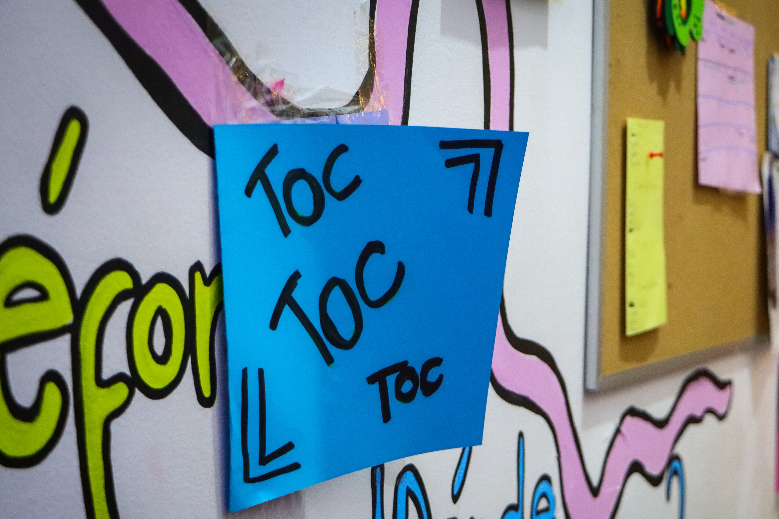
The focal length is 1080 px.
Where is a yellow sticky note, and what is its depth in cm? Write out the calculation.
Location: (645, 224)
Edges: (643, 118), (645, 330)
Apparent size = √((645 − 643)² + (330 − 118)²) = 212 px
Physical size ≈ 19.5 cm
Depth = focal length × physical size / apparent size = 1080 × 19.5 / 212 = 99.3 cm
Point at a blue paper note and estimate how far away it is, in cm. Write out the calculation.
Location: (359, 294)
Edges: (300, 488), (405, 127)
Apparent size = √((405 − 300)² + (488 − 127)²) = 376 px
Physical size ≈ 24.3 cm
Depth = focal length × physical size / apparent size = 1080 × 24.3 / 376 = 69.8 cm
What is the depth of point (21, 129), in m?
0.598
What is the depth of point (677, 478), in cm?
112.5
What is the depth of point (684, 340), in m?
1.091
